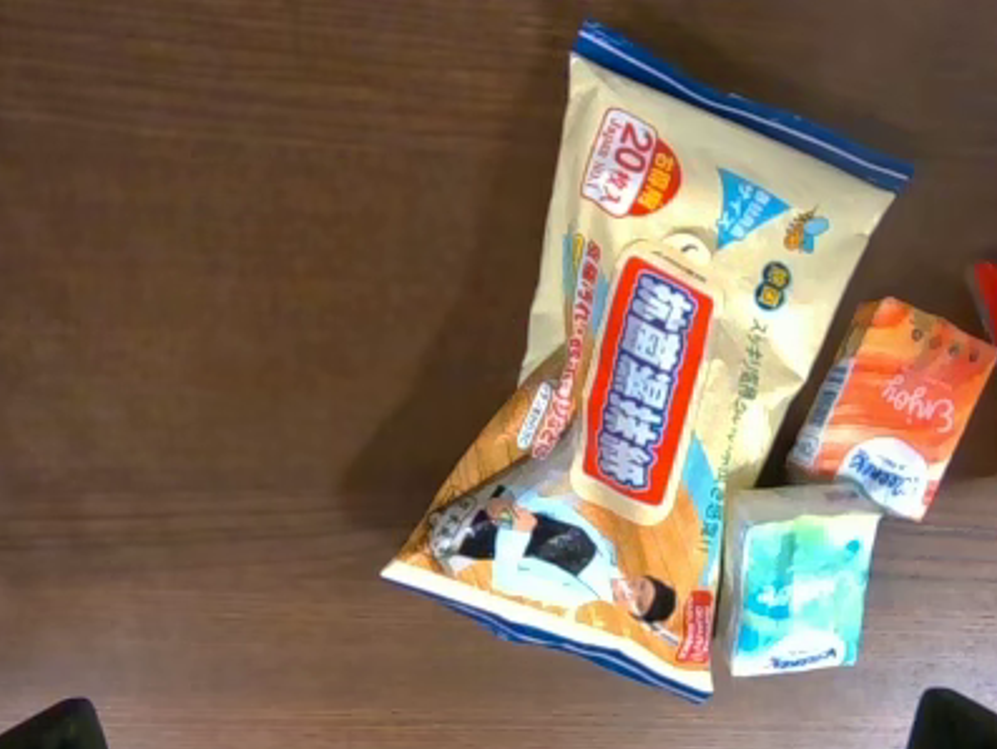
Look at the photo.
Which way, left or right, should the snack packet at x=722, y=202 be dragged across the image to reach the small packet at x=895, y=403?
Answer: Right
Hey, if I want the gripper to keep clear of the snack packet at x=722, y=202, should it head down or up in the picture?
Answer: Down
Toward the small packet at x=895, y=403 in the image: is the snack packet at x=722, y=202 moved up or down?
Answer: Down
